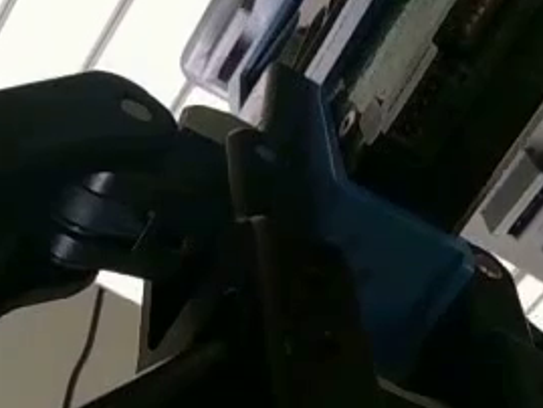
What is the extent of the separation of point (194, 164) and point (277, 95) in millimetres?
28

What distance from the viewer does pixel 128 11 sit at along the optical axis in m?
0.326

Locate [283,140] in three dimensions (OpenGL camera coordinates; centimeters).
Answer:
(0.2, 1.0, -12.3)

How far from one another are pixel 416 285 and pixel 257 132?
0.033m

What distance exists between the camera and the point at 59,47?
0.334 metres

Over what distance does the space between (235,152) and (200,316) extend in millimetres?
27

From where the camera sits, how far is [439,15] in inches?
5.10

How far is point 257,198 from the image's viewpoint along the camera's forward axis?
105 mm

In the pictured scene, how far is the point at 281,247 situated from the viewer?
0.093 metres

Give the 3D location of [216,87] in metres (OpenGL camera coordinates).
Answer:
(-0.023, 0.049, -0.334)

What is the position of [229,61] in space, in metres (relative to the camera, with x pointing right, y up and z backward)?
(-0.017, 0.058, -0.324)

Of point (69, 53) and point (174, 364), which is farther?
point (69, 53)

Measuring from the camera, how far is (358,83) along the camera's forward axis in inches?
5.88

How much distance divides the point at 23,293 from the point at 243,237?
28mm

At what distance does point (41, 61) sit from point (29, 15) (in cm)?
2.0

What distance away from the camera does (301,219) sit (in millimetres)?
106

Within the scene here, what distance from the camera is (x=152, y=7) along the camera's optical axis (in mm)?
324

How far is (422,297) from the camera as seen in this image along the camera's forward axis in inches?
4.67

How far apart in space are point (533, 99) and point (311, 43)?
2.80 inches

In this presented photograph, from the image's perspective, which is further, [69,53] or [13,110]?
[69,53]
